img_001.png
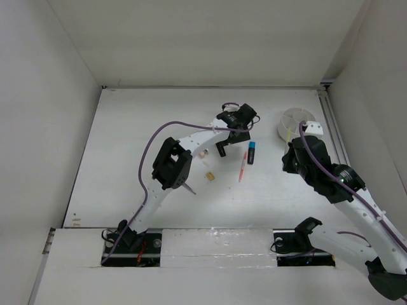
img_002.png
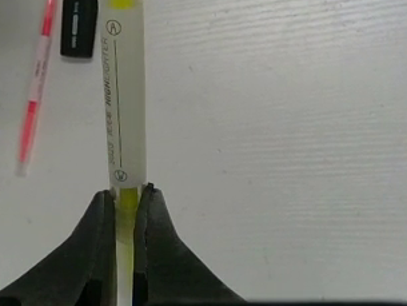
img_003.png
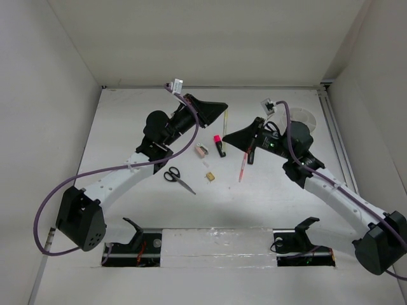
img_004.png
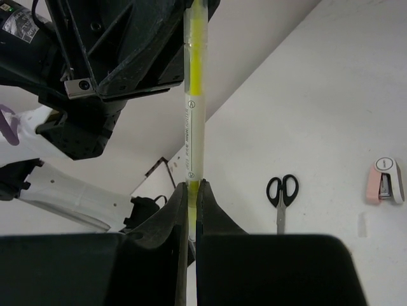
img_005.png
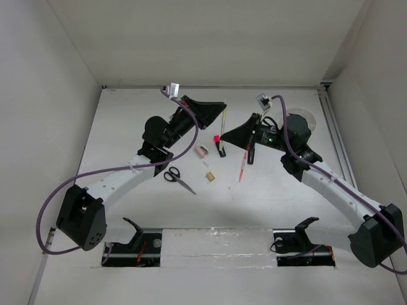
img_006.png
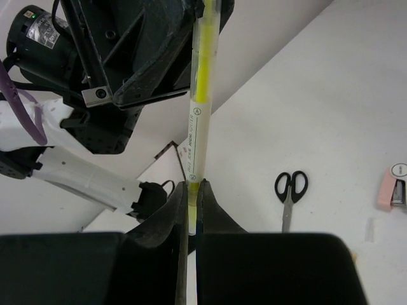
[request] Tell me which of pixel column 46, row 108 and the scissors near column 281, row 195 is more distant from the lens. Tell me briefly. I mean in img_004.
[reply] The scissors near column 281, row 195 is deeper.
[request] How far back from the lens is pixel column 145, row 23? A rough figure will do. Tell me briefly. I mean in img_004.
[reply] Approximately 11 centimetres.
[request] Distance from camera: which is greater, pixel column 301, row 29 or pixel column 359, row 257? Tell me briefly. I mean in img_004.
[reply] Pixel column 301, row 29 is farther.
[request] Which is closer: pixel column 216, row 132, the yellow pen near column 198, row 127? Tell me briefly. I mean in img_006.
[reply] That would be the yellow pen near column 198, row 127.
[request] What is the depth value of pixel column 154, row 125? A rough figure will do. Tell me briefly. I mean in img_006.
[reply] The camera is 82 centimetres from pixel column 154, row 125.
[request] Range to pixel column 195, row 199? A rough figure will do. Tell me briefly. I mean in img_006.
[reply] Roughly 11 centimetres from the viewpoint.
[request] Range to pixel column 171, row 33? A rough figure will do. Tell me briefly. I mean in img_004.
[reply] About 11 centimetres.
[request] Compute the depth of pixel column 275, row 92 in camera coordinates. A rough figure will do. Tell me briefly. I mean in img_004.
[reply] Its depth is about 64 centimetres.
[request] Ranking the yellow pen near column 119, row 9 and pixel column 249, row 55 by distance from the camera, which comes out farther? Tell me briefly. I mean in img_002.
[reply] Pixel column 249, row 55 is farther.
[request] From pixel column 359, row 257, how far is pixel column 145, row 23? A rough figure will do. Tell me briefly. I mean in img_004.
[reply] I'd say 38 centimetres.
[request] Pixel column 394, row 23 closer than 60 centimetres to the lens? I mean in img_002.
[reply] yes
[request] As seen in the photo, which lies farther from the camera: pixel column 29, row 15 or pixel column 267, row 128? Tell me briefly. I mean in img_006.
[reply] I'd go with pixel column 267, row 128.
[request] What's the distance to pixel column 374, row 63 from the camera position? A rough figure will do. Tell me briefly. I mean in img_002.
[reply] Somewhere near 37 centimetres.
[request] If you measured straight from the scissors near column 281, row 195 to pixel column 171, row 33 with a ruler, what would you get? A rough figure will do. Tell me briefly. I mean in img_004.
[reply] Somewhere around 41 centimetres.
